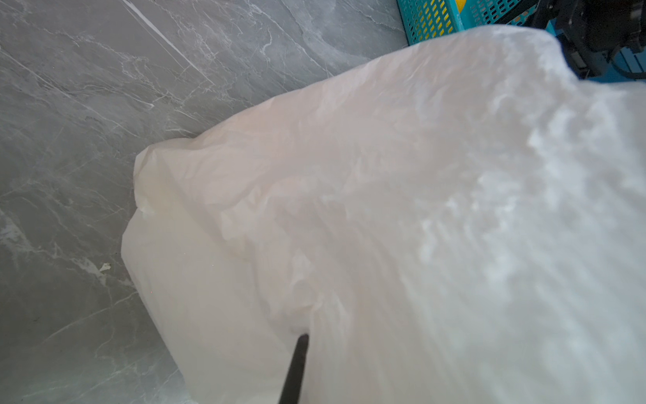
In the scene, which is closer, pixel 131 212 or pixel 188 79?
pixel 131 212

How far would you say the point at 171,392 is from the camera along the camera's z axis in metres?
0.21

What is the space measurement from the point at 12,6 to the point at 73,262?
0.24 m

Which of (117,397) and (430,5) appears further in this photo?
(430,5)

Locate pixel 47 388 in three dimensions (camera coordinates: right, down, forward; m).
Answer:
(-0.201, 0.128, 0.184)

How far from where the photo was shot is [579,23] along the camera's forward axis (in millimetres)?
276

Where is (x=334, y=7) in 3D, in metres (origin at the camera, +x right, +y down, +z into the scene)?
(0.017, -0.293, 0.422)

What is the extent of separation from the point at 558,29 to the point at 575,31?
1.4cm

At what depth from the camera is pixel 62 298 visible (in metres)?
0.20

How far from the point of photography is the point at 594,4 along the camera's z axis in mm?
274

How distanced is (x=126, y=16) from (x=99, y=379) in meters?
0.33

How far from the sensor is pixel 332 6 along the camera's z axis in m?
0.42

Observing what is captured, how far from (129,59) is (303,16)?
0.24m

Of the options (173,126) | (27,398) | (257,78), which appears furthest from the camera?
(257,78)

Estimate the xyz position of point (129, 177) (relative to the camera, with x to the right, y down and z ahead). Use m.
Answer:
(-0.183, -0.022, 0.241)

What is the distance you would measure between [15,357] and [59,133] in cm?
16.9

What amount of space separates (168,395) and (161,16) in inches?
14.38

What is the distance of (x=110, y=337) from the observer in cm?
20.6

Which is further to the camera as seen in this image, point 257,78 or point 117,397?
point 257,78

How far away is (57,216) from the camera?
212 millimetres

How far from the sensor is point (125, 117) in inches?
9.94

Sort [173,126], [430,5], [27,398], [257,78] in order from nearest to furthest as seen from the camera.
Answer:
[27,398] → [173,126] → [257,78] → [430,5]

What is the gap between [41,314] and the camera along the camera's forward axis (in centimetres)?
19.3
